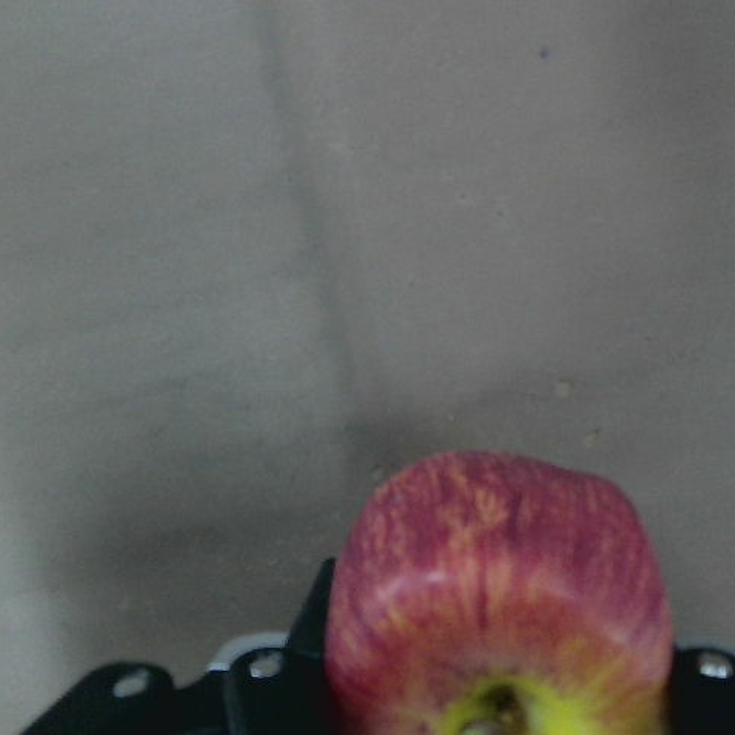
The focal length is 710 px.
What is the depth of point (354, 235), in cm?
16.4
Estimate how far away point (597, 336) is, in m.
0.16
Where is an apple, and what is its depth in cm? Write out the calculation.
Location: (501, 608)
Opposite edges: (331, 593), (663, 593)
Size in the image = 663 - 331 = 332 px
Physical size ~ 5.2 cm
Depth = focal length * physical size / size in the image = 710 * 5.2 / 332 = 11.1 cm
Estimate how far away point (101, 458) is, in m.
0.17
